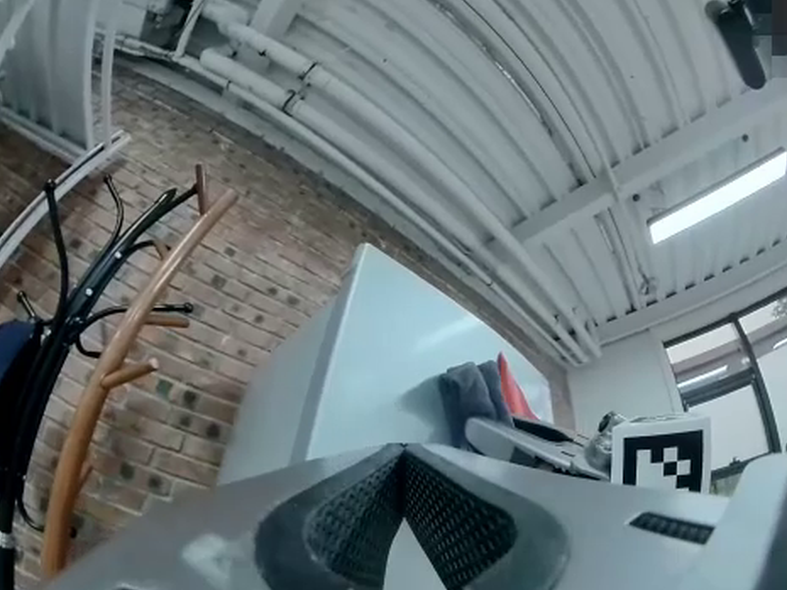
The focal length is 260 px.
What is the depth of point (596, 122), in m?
1.003
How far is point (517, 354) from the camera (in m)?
0.426
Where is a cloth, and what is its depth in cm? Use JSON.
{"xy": [469, 389], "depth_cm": 21.8}
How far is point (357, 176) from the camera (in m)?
1.103
